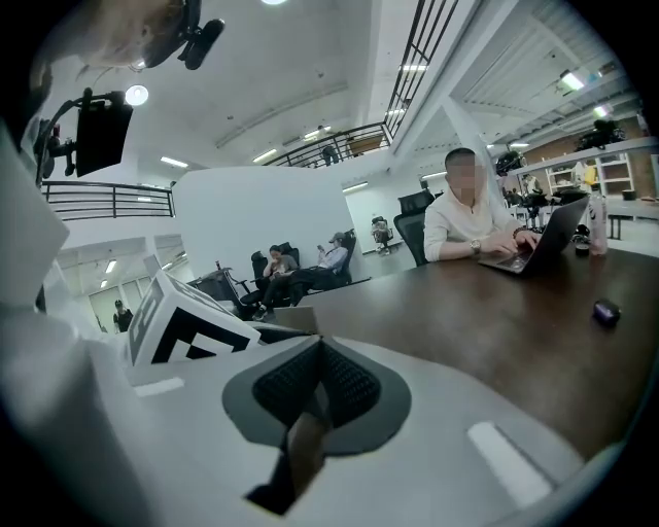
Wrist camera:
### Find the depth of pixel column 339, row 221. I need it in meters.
Close to 2.459 m.

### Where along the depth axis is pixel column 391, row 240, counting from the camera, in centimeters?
About 472.0 cm.

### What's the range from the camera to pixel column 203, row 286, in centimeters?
I'd say 227.9 cm.

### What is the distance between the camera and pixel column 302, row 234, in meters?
The depth is 2.540 m.

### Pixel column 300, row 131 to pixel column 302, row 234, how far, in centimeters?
Roughly 587.0 cm.

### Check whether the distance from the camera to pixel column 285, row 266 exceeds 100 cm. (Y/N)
Y

